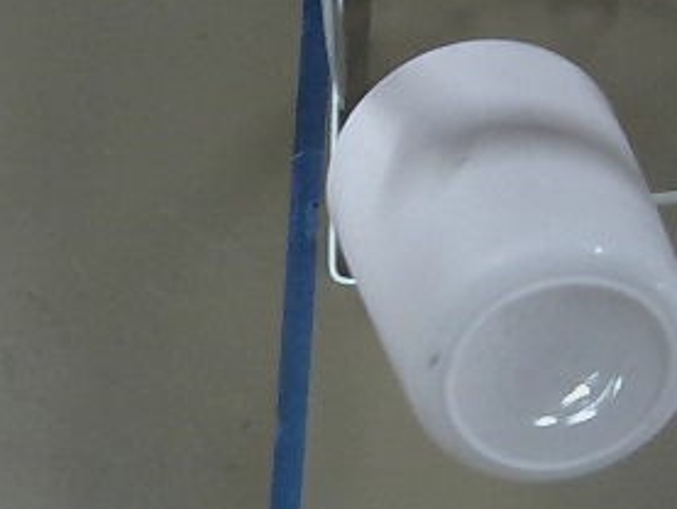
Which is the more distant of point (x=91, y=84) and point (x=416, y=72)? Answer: point (x=91, y=84)
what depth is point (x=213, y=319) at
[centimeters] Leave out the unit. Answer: 37.0
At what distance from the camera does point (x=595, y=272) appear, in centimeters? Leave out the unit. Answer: 20.3
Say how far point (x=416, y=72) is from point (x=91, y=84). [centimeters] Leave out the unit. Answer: 15.0
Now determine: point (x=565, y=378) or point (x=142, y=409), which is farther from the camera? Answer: point (x=142, y=409)
